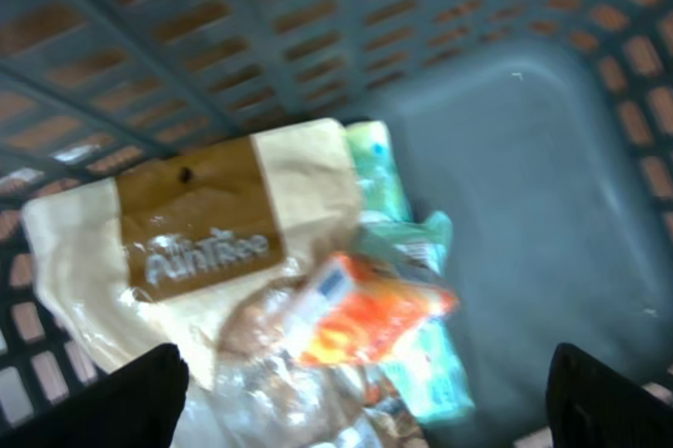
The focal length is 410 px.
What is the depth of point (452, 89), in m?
0.265
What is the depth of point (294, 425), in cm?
22.0
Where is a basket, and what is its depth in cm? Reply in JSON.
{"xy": [561, 101], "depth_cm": 26.6}
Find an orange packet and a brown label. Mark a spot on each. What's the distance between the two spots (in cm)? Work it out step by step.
Orange packet: pixel (367, 298), depth ≈ 18.2 cm
Brown label: pixel (200, 233), depth ≈ 19.9 cm
Offset across the image ≈ 8.6 cm
Depth offset = 19.9 - 18.2 = 1.7 cm
Total distance = √(offset across the image² + depth offset²) = √(8.6² + 1.7²) = 8.8 cm
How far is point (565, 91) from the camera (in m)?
0.264
